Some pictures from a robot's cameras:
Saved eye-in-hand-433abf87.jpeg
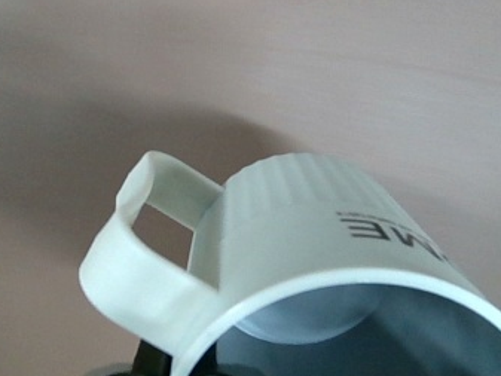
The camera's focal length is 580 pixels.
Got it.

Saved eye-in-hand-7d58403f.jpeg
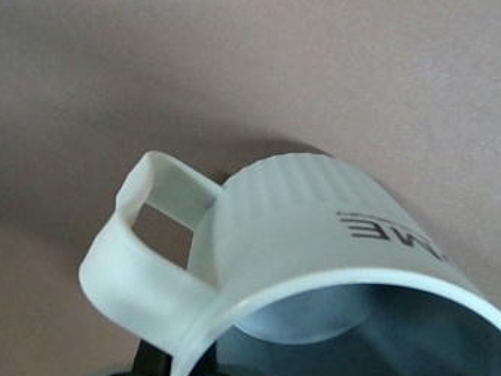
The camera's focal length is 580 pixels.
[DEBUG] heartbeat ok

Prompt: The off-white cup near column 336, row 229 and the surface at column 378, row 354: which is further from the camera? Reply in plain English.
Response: Comparing the surface at column 378, row 354 and the off-white cup near column 336, row 229, the more distant object is the surface at column 378, row 354.

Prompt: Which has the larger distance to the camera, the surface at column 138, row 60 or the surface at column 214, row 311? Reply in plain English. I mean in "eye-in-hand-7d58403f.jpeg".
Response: Of the pair the surface at column 138, row 60 and the surface at column 214, row 311, the one farther out is the surface at column 138, row 60.

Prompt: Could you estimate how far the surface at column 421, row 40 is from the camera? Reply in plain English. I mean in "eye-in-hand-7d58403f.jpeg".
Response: In camera coordinates, the surface at column 421, row 40 has a depth of 20.9 centimeters.

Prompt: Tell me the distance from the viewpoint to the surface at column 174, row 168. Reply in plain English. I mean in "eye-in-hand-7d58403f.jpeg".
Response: From where the picture was taken, the surface at column 174, row 168 is about 19.0 centimeters away.

